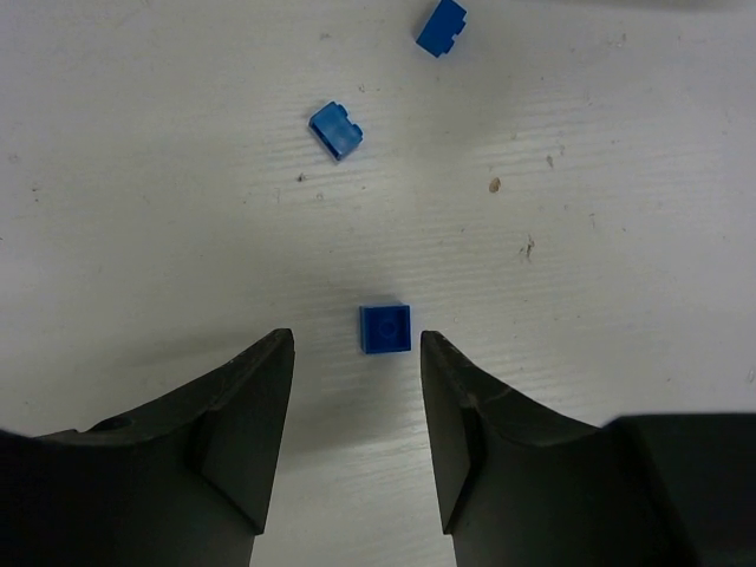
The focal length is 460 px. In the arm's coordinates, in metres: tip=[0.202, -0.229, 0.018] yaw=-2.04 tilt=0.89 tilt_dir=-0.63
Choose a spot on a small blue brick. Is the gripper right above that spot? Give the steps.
Small blue brick: at (332, 126)
Where the gripper would land: (359, 338)
Gap right in the image ≈ -0.008 m
Gap up in the image ≈ 0.070 m
Image right, in the arm's axes = (cos(yaw), sin(yaw)) = (cos(-2.04), sin(-2.04)) = (-0.452, -0.892)
Image up, in the arm's axes = (-sin(yaw), cos(yaw)) = (0.892, -0.452)
Move = gap right × image right + gap up × image up = -0.008 × (-0.452, -0.892) + 0.070 × (0.892, -0.452) = (0.066, -0.025) m
New position = tip + move = (0.202, -0.229) + (0.066, -0.025) = (0.268, -0.254) m
Distance to move = √(0.066² + (-0.025)²) = 0.071 m
Lined up (within 0.02 m)? 0.071 ≥ 0.02, so no
